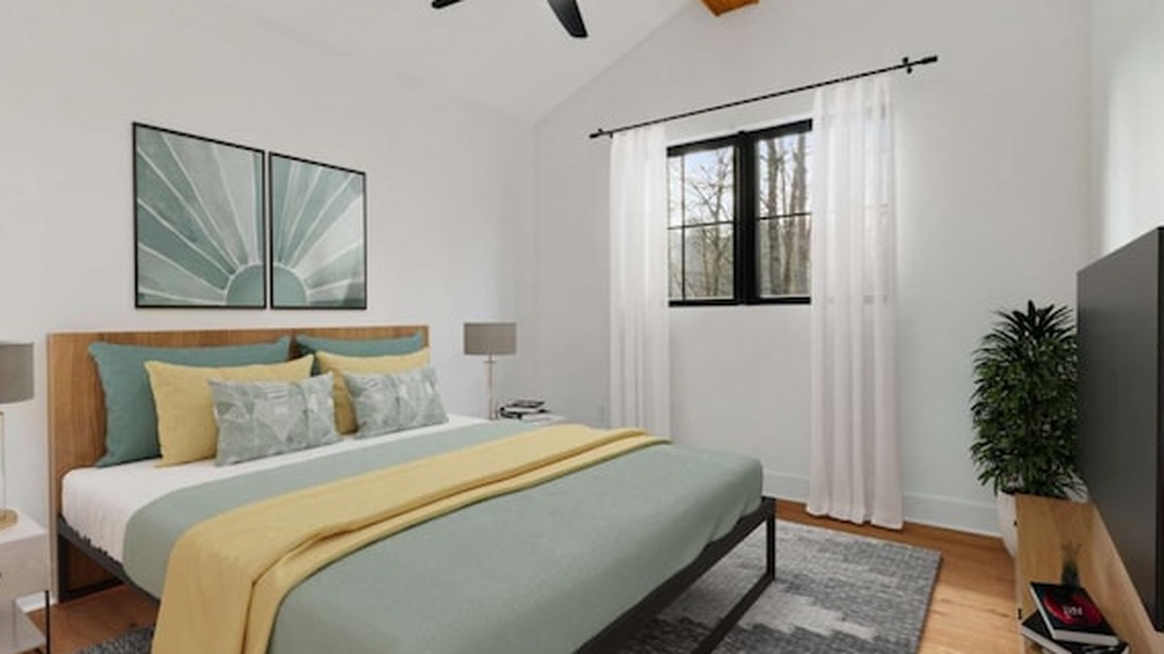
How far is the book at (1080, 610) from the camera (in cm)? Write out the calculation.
Opposite edges: (1030, 583), (1119, 642)
Physical size ≈ 24.3 cm
Size in the image = sqrt((1119 - 1030)^2 + (642 - 583)^2) = 107 px
Focal length ≈ 630 px
Distance from the camera = focal length * physical size / size in the image = 630 * 24.3 / 107 = 143.1 cm
